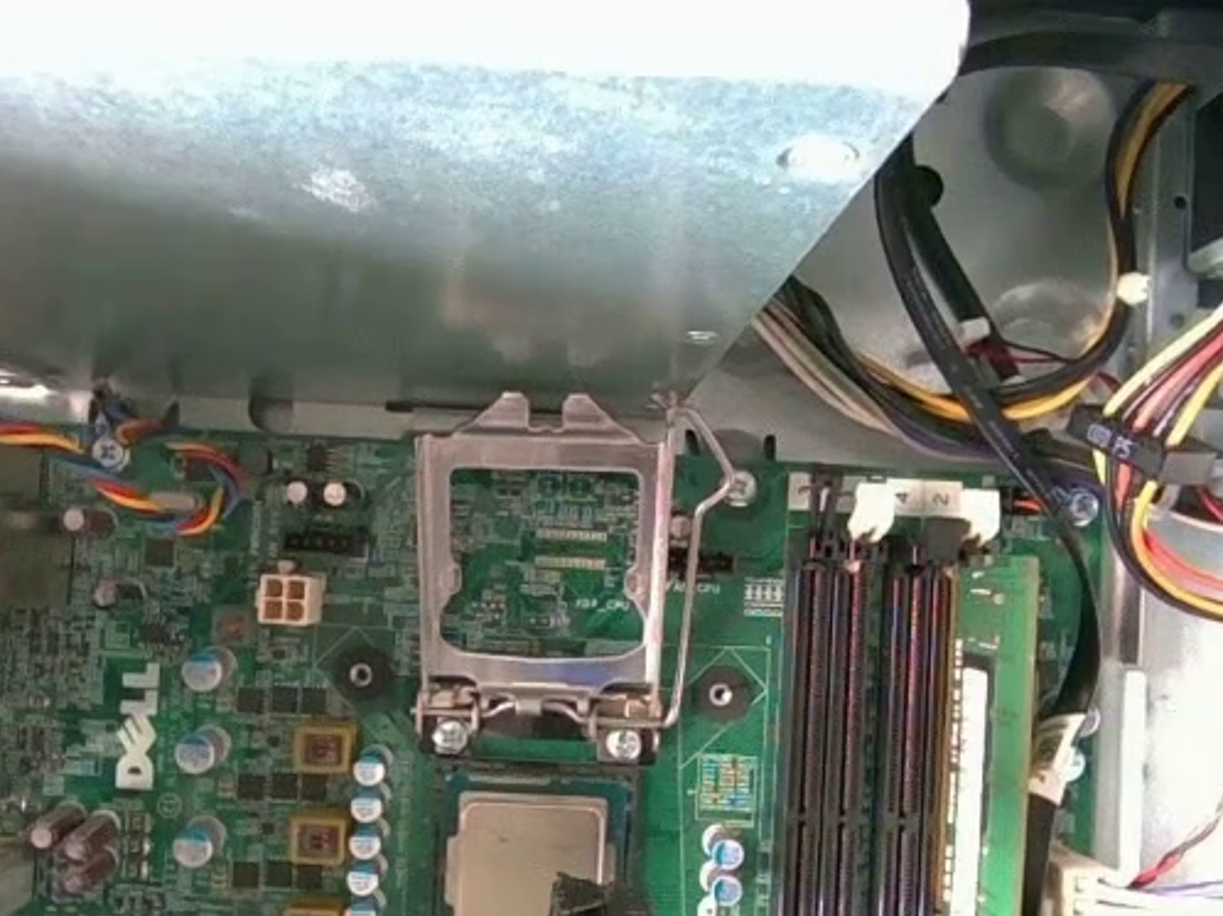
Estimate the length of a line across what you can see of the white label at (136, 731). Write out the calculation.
Real size ~ 2.5 cm
Edge pixels: (133, 790), (141, 672)
Size in pixels = sqrt((141 - 133)**2 + (790 - 672)**2) = 118 px
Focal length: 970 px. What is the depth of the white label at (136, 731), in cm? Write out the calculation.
Distance from the camera = focal length * real size / size in pixels = 970 * 2.5 / 118 = 20.6 cm
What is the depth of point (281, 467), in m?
0.21
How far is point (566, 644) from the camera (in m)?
0.21
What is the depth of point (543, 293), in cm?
12.2
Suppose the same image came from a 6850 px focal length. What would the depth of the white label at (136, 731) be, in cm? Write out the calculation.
Distance from the camera = focal length * real size / size in pixels = 6850 * 2.5 / 118 = 145.1 cm
